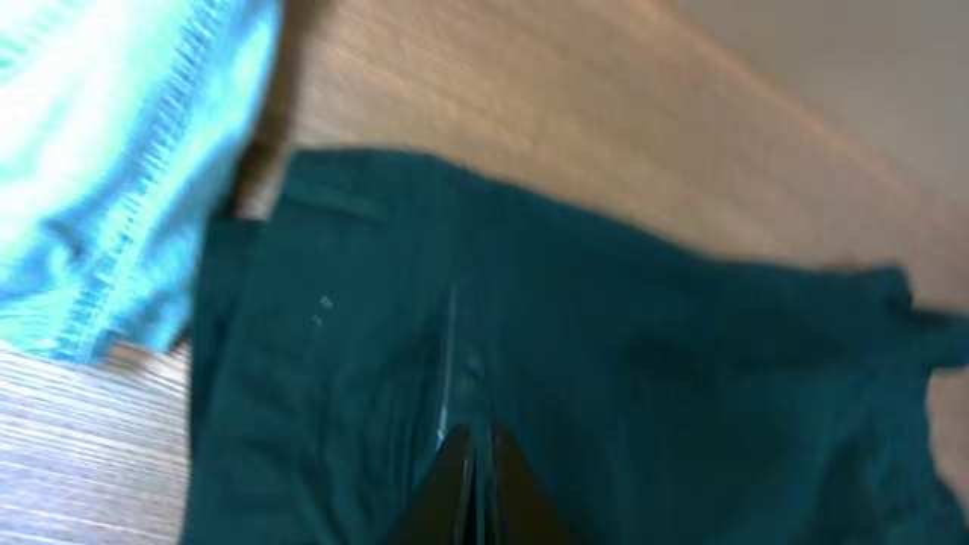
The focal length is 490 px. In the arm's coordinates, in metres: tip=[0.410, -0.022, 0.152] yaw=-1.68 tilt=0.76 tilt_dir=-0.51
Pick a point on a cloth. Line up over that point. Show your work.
Cloth: at (435, 303)
Going straight down, the gripper lands at: (367, 409)
Gap right in the picture: about 0.036 m
Gap up in the picture: about 0.058 m
Picture right, in the arm's axes = (cos(yaw), sin(yaw)) = (cos(-1.68), sin(-1.68)) = (-0.109, -0.994)
Picture up, in the arm's axes = (-sin(yaw), cos(yaw)) = (0.994, -0.109)
Move = gap right * picture right + gap up * picture up = 0.036 * (-0.109, -0.994) + 0.058 * (0.994, -0.109) = (0.054, -0.042) m
New position = tip + move = (0.410, -0.022) + (0.054, -0.042) = (0.464, -0.064) m
Distance to move = sqrt(0.054^2 + (-0.042)^2) = 0.068 m
Lined up to begin with (within 0.02 m)? 0.068 >= 0.02, so no
